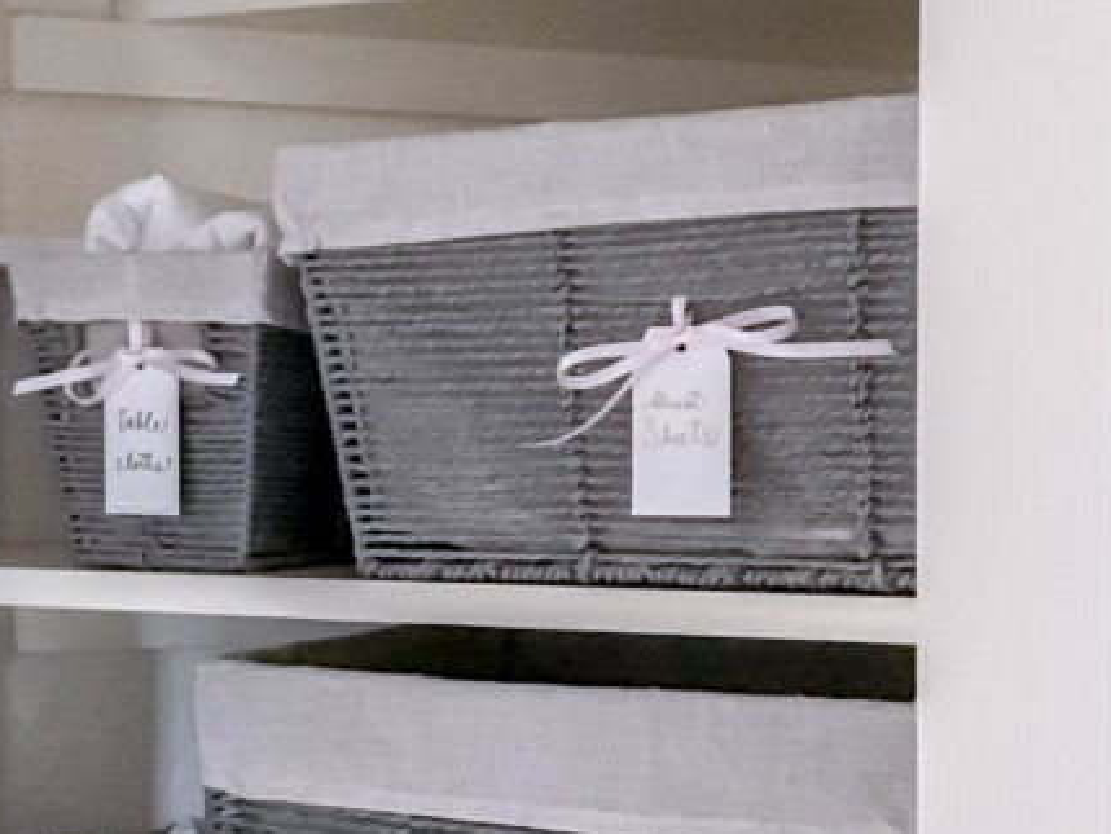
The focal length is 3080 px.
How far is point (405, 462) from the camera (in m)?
1.49
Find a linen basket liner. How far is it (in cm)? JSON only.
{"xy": [563, 755], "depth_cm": 142.7}
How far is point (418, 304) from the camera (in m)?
1.47
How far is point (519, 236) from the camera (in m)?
1.44
